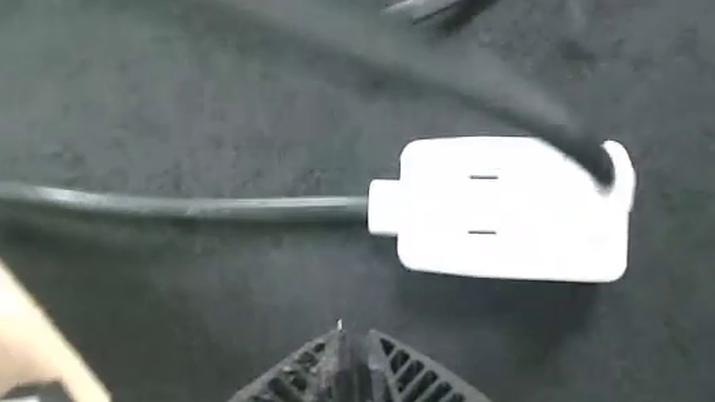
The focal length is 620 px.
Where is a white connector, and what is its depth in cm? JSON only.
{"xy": [502, 208], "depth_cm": 13.0}
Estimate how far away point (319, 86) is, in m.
0.152
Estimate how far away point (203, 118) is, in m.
0.154
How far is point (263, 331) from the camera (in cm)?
15.1
